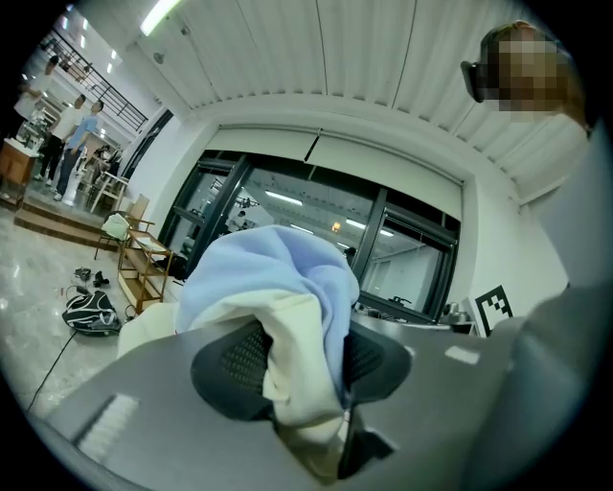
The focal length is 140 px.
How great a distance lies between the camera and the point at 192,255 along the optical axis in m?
1.424

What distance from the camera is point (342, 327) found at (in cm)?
7.5

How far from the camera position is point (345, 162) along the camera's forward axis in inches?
51.04

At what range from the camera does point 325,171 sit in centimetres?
164.3

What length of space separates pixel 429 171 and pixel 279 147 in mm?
1671

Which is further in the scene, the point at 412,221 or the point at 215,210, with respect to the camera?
the point at 215,210

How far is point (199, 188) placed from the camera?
1901 mm

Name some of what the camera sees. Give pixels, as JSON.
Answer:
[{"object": "cloth", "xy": [288, 297]}]

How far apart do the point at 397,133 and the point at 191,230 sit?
121.49 inches

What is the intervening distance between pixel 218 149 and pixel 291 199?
2.331 meters

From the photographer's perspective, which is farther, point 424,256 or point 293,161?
point 293,161

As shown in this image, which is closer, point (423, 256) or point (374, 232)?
point (374, 232)

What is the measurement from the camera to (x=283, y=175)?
1.739 m

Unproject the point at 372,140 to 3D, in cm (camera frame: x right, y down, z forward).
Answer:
(71.8, -109.0, 125.5)

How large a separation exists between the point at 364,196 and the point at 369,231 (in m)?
0.547

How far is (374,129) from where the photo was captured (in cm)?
112.9

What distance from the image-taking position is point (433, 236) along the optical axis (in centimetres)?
111.0

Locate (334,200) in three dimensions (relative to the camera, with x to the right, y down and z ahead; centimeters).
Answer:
(76.1, -106.2, 346.2)
